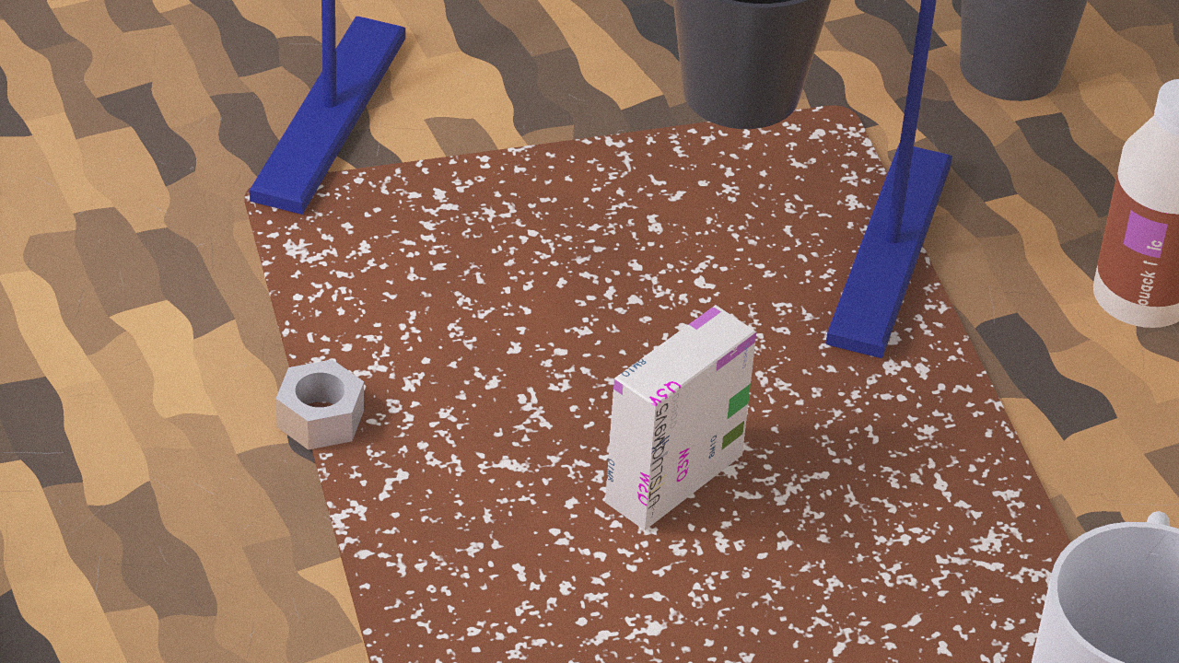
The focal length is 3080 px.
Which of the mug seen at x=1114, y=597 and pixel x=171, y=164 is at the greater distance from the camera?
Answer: pixel x=171, y=164
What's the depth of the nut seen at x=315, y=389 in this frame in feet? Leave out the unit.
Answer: 5
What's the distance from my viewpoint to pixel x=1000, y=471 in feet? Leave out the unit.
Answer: 5
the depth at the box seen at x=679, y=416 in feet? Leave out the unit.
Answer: 5
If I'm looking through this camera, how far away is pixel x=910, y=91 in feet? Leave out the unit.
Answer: 5
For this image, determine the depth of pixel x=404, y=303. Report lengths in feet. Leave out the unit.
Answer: 5
